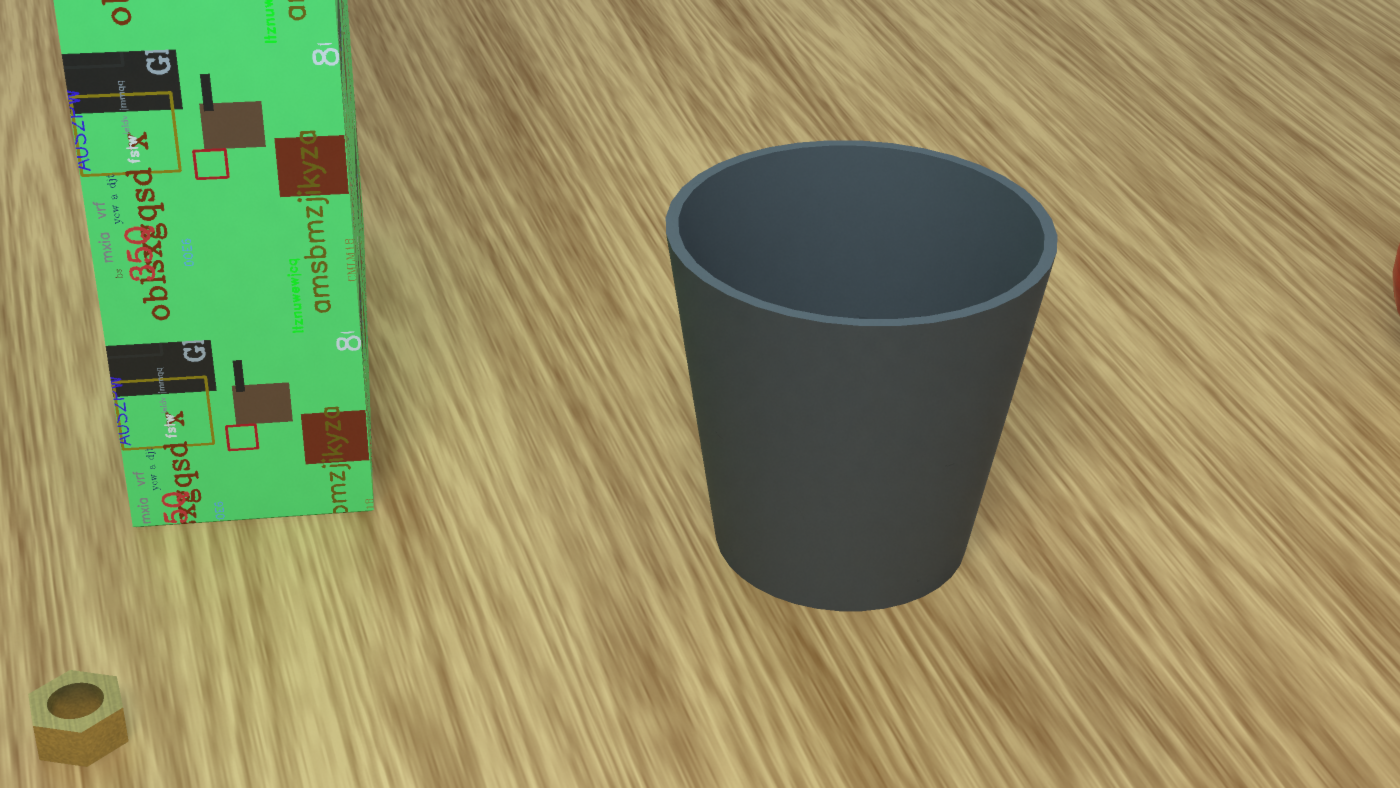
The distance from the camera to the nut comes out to nineteen inches.
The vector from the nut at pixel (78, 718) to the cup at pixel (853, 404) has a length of seven inches.
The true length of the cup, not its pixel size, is five inches.
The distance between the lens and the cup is nineteen inches.
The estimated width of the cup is three inches.
